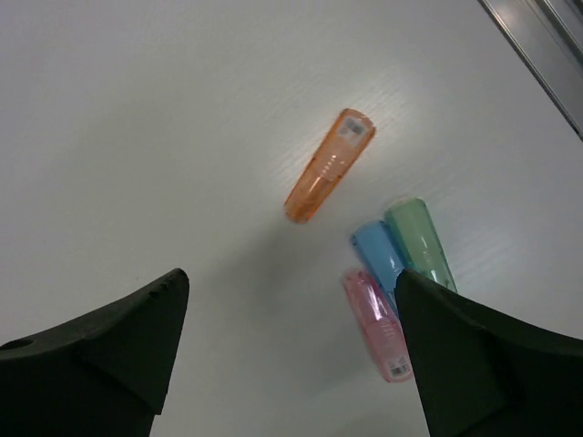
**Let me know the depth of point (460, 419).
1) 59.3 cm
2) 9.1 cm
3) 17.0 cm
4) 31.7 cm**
2

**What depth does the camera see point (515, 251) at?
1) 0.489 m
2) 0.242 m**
2

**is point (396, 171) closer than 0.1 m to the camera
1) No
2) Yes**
1

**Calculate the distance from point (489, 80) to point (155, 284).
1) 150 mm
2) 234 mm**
2

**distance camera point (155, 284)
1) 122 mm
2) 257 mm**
1

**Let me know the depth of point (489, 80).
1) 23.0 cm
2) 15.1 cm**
1

